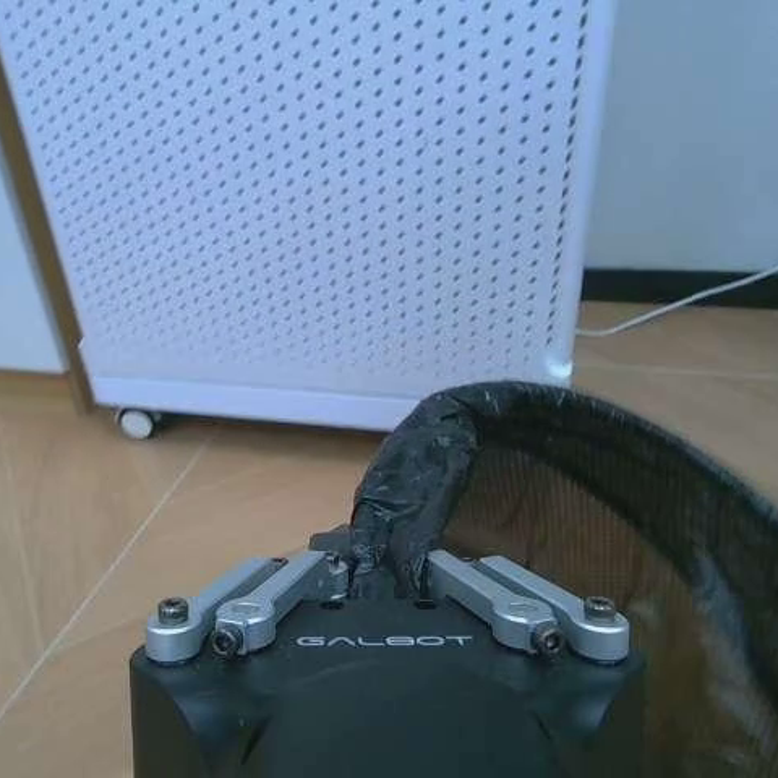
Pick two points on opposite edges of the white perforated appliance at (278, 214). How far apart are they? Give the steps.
Actual span: about 54.2 cm
Edges: (49, 214), (587, 214)
Span in the image = 587 - 49 = 538 px
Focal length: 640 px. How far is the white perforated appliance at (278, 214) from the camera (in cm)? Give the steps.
Distance = focal length * actual span / span in the image = 640 * 54.2 / 538 = 64.5 cm
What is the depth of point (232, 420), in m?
0.85
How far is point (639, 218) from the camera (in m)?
1.01
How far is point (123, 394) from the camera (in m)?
0.78
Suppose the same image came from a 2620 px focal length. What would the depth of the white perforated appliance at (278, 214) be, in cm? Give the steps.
Distance = focal length * actual span / span in the image = 2620 * 54.2 / 538 = 263.9 cm
